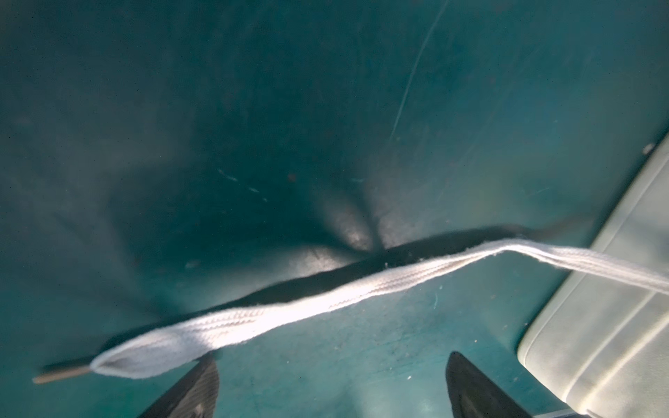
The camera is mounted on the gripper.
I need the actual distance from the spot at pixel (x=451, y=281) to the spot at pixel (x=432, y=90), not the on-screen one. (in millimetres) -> 88 millimetres.
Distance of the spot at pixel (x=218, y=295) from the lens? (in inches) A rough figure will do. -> 3 inches.
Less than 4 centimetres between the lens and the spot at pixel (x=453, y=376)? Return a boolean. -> False
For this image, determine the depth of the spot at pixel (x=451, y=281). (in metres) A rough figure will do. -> 0.12 metres.
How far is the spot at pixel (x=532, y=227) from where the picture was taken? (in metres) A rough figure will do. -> 0.12 metres.
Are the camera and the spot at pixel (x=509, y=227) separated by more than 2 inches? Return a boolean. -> True
